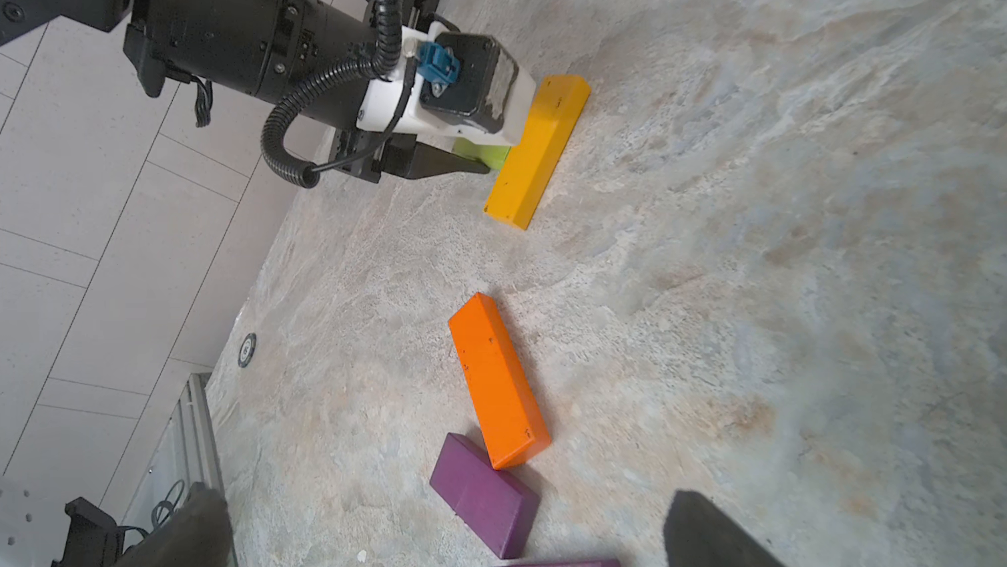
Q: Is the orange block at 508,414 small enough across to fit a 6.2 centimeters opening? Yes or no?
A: Yes
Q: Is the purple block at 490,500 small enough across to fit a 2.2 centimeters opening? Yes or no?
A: No
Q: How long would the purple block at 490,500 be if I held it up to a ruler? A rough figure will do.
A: 6 centimeters
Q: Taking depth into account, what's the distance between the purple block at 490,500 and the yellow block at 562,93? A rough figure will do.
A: 22 centimeters
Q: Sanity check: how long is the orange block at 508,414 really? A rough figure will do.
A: 9 centimeters
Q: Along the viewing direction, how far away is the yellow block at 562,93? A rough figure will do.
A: 28 centimeters
